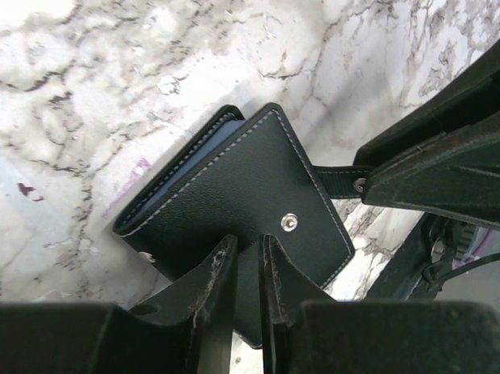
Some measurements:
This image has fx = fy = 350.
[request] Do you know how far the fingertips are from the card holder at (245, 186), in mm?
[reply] 24
